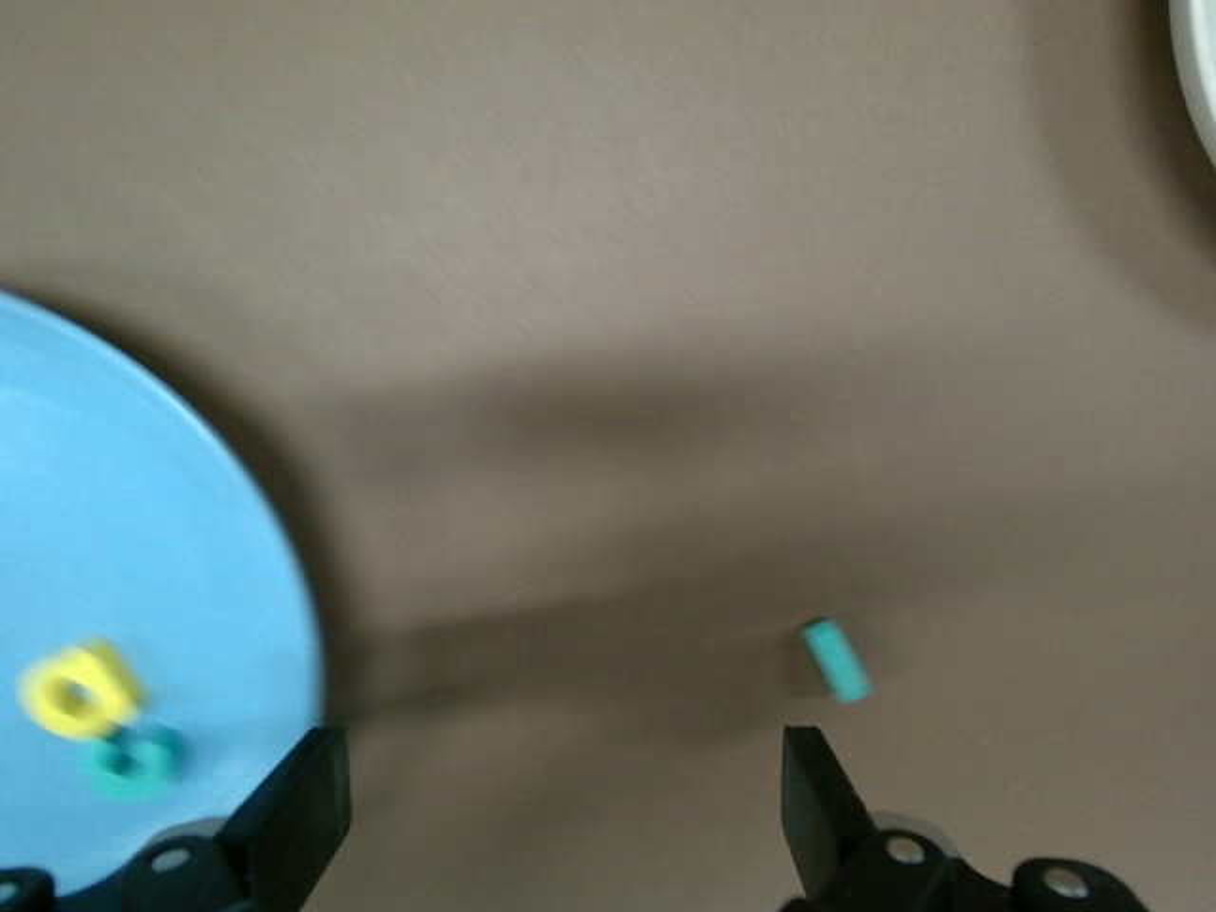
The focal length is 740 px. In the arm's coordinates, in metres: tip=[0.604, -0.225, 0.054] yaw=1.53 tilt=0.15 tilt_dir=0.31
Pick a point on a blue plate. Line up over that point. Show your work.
Blue plate: at (141, 540)
Where the gripper would land: (569, 623)
Error right in the image ≈ -0.120 m
Error up in the image ≈ 0.033 m
Image right, in the arm's axes = (cos(yaw), sin(yaw)) = (cos(1.53), sin(1.53)) = (0.041, 0.999)
Image up, in the arm's axes = (-sin(yaw), cos(yaw)) = (-0.999, 0.041)
Move = error right · image right + error up · image up = -0.120 · (0.041, 0.999) + 0.033 · (-0.999, 0.041) = (-0.038, -0.119) m
Goal = tip + move = (0.604, -0.225) + (-0.038, -0.119) = (0.566, -0.344) m
Distance to move = √((-0.038)² + (-0.119)²) = 0.125 m
Lined up before moving (within 0.02 m)? 0.125 ≥ 0.02, so no
